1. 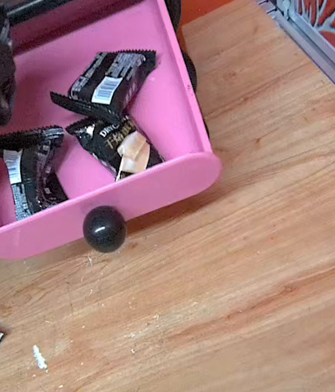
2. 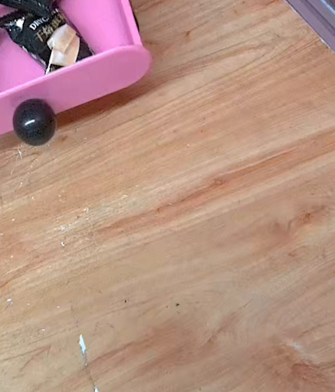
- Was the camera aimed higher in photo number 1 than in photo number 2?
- Yes.
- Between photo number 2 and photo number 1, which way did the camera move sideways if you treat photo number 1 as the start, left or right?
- Right.
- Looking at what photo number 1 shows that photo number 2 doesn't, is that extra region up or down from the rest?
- Up.
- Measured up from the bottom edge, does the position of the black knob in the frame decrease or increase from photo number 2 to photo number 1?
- Decrease.
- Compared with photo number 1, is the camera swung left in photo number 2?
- No.
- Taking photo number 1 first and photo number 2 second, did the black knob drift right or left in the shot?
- Left.
